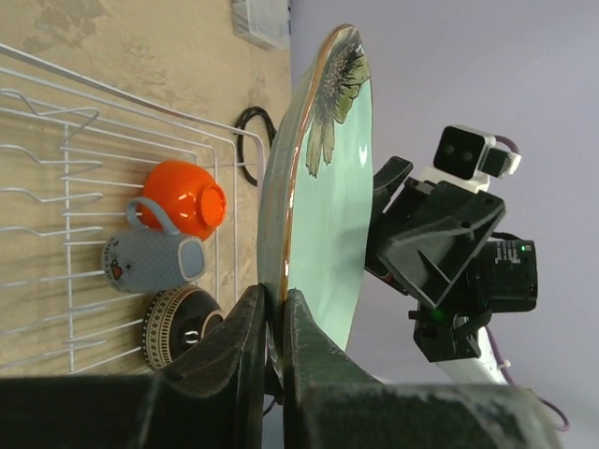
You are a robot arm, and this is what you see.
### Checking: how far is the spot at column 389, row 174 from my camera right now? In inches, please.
Approx. 13.9 inches

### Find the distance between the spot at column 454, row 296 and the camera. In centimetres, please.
Approx. 40.3 centimetres

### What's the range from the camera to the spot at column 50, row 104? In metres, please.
Approx. 0.379 metres

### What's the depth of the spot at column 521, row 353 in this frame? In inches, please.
Approx. 31.1 inches

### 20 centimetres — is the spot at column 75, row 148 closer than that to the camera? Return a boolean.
False

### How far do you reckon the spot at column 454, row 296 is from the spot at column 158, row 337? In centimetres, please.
Approx. 31.7 centimetres

